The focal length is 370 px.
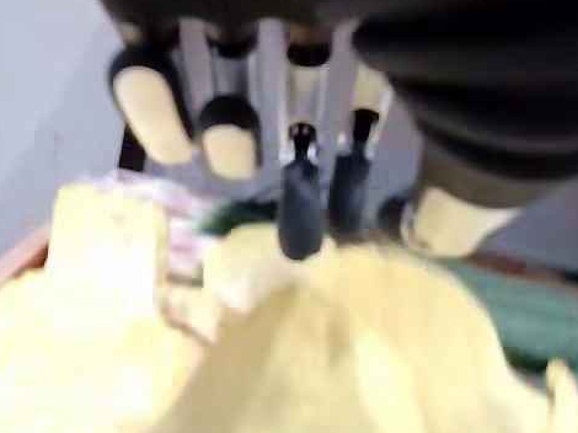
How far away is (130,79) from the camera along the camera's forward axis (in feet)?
0.325

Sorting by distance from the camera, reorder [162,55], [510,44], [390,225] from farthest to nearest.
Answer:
[390,225] > [162,55] > [510,44]

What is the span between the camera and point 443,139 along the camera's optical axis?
77mm

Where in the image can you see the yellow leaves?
(344, 381)

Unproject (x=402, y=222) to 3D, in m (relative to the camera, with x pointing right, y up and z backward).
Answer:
(0.041, -0.002, -0.136)

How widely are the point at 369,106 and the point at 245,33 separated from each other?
1.88 inches

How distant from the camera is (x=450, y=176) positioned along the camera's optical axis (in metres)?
0.096

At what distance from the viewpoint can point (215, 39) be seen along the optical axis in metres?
0.100

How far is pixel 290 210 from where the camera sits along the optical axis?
0.127m

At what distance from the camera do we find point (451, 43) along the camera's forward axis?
0.057m

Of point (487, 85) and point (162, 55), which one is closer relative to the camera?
point (487, 85)

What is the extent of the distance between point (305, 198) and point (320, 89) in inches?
1.41

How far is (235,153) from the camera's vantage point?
0.115 metres

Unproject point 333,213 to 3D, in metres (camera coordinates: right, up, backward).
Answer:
(0.016, 0.001, -0.133)

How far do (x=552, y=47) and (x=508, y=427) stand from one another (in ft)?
0.462

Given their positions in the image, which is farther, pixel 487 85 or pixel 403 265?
pixel 403 265

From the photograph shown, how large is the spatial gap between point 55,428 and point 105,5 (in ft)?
0.604

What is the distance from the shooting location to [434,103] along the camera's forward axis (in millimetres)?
70
